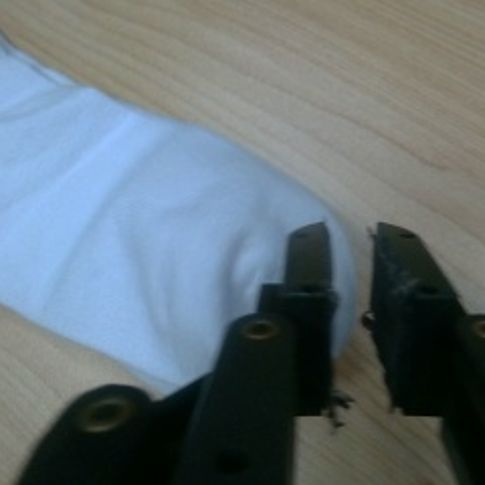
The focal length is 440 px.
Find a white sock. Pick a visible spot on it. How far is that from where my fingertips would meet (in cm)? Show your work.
Where the fingertips would meet: pixel (341, 267), depth ≈ 11.2 cm
White sock: pixel (69, 201), depth ≈ 15.2 cm
Ahead = object depth - fingertip depth = 15.2 - 11.2 = 4.0 cm
Right of the fingertips ≈ -9.1 cm
Down from the fingertips ≈ -2.1 cm
Straight-line distance = sqrt(ahead^2 + right^2 + down^2) = sqrt(4.0^2 + (-9.1)^2 + (-2.1)^2) = 10.2 cm
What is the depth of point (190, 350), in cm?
12.0
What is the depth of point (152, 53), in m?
0.181
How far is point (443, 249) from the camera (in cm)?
14.8
